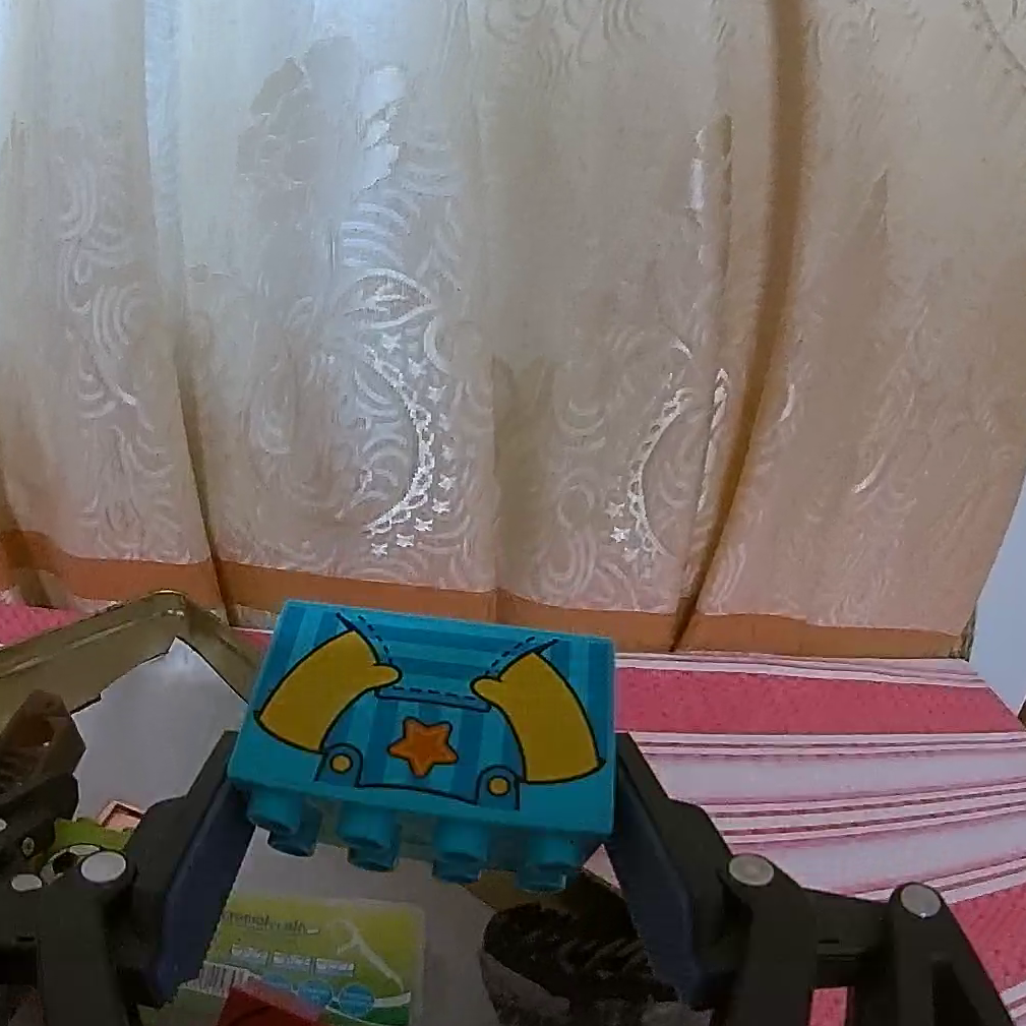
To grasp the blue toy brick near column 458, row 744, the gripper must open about 43 millimeters.
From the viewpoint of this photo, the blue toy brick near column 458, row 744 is 99 millimeters away.
